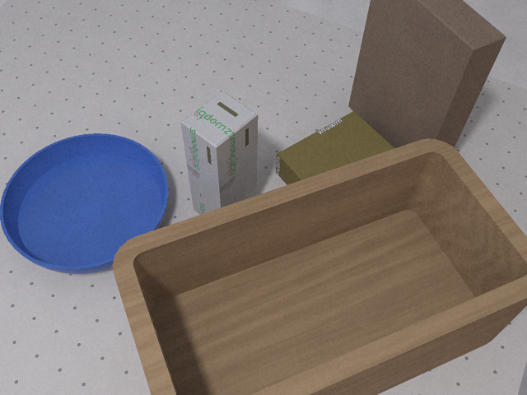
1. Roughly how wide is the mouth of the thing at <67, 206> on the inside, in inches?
4 in.
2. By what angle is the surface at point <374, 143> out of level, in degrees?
0°.
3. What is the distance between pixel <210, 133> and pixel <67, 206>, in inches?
5 in.
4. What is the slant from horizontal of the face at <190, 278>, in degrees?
90°.
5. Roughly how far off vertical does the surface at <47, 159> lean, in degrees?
17°.
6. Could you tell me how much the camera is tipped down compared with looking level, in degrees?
55°.
